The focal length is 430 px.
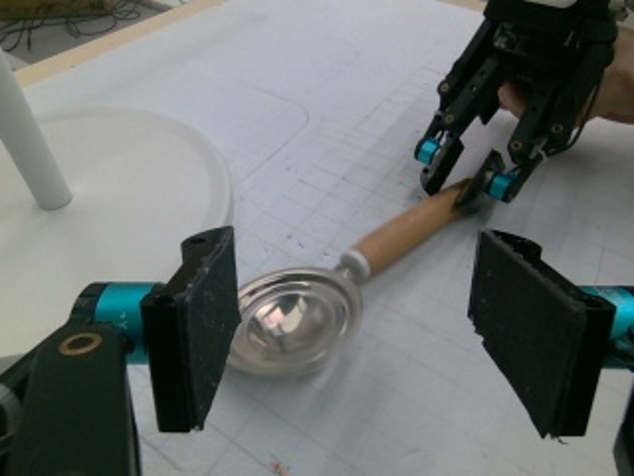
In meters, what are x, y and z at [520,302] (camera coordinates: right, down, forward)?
(0.040, 0.013, 0.085)

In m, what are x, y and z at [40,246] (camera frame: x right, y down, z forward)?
(-0.151, 0.005, 0.232)

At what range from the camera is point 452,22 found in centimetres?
50.9

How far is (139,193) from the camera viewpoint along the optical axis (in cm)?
26.5

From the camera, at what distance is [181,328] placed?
71mm

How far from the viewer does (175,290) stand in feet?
0.239

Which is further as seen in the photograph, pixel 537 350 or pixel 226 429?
pixel 226 429

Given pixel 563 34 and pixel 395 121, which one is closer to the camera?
pixel 563 34

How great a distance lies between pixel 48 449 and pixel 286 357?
0.154 m

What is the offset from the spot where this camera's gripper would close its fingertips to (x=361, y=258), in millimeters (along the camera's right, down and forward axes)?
(15, 4, 116)

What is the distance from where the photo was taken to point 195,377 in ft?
0.242

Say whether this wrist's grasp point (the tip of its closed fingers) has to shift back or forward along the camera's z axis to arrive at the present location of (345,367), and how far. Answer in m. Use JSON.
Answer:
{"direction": "forward", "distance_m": 0.092}

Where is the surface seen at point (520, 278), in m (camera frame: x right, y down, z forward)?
(0.040, 0.008, 0.085)

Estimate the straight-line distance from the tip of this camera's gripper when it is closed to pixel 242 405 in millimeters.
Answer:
111

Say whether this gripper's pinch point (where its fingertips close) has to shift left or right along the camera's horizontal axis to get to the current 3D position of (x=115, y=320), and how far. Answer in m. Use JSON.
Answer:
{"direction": "left", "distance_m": 0.044}

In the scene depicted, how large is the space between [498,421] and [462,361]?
0.099ft

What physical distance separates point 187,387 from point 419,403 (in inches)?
5.88

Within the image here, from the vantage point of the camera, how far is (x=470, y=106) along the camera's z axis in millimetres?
267

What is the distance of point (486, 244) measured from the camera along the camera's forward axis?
99 mm

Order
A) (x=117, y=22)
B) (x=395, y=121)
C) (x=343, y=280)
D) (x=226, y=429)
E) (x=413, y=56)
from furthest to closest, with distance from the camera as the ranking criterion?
(x=117, y=22), (x=413, y=56), (x=395, y=121), (x=343, y=280), (x=226, y=429)

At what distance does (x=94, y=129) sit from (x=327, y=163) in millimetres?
170

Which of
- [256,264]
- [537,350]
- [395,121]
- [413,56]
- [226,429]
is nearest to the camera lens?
[537,350]

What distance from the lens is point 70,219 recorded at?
24.7 centimetres

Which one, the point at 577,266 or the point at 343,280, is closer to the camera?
the point at 343,280

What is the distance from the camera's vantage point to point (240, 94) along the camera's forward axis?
0.372 meters

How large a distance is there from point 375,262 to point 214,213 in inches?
3.93

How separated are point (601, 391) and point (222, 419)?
17.7 cm
